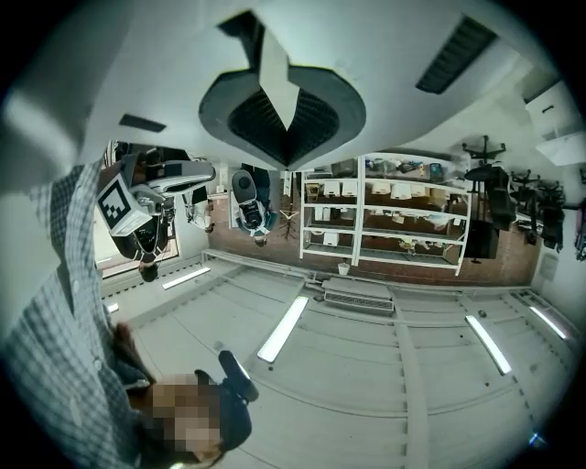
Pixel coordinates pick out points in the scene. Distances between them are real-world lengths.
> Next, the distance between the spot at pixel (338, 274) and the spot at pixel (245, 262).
2.34 m
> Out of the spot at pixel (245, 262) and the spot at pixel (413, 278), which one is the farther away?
the spot at pixel (245, 262)
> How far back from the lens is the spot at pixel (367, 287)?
2.44 m
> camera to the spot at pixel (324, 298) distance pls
2.13 m
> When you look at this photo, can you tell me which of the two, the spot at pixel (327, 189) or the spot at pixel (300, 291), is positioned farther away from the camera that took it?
the spot at pixel (300, 291)
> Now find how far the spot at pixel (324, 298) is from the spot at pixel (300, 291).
0.76 m
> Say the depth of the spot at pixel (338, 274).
2.90 m
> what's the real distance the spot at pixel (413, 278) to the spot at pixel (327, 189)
2.58 m
